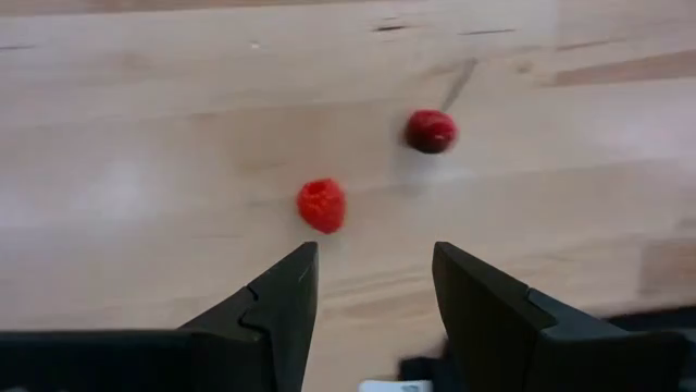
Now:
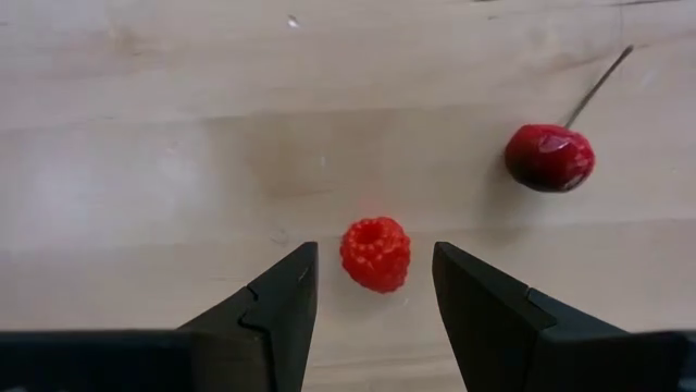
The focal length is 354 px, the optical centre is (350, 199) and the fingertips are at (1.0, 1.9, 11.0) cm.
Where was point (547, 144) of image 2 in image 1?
[429, 122]
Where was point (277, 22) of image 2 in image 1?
[244, 45]
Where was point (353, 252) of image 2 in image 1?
[305, 201]
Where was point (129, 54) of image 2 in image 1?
[135, 69]
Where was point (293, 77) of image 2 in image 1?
[256, 83]
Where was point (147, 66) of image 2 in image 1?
[148, 77]
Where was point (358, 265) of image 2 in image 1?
[309, 209]
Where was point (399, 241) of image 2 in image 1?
[337, 192]
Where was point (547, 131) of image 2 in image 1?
[431, 114]
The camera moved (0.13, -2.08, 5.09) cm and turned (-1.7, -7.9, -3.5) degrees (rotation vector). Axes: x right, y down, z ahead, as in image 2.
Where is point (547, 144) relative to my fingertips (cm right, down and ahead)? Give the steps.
In image 1: (429, 122)
Lens distortion: small
Corrected for the turn = (429, 122) rotated by (1.7, 7.9, 3.5) degrees = (488, 114)
Shift in x = 488 - 547 = -59 px
Pixels from centre = 488 - 350 = 138 px
Depth = (focal length * move right - pixels from centre * move ahead) / shift = (354 * 0.13 - 138 * 5.09) / (-59) = (46.02 - 702.42) / (-59) = -656.4 / (-59) = 11.1 cm
Right of the camera = (x - centre x) * depth / focal length = (547 - 350) * 11.1 / 354 = 6.2 cm
Down from the camera = (y - centre y) * depth / focal length = (144 - 199) * 11.1 / 354 = -1.7 cm
Offset = (right, down, depth) - fingertips = (6.2, -1.7, 11.1) - (1.0, 1.9, 11.0) = (5.2, -3.6, 0.1) cm
Between the fingers? no
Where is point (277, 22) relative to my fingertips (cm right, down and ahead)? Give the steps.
In image 1: (244, 45)
Lens distortion: small
Corrected for the turn = (244, 45) rotated by (1.7, 7.9, 3.5) degrees = (304, 32)
Shift in x = 304 - 277 = 27 px
Pixels from centre = 304 - 350 = -46 px
Depth = (focal length * move right - pixels from centre * move ahead) / shift = (354 * 0.13 - (-46) * 5.09) / 27 = (46.02 - (-234.14)) / 27 = 280.16 / 27 = 10.4 cm
Right of the camera = (x - centre x) * depth / focal length = (277 - 350) * 10.4 / 354 = -2.1 cm
Down from the camera = (y - centre y) * depth / focal length = (22 - 199) * 10.4 / 354 = -5.2 cm
Offset = (right, down, depth) - fingertips = (-2.1, -5.2, 10.4) - (1.0, 1.9, 11.0) = (-3.1, -7.1, -0.6) cm
Between the fingers? no
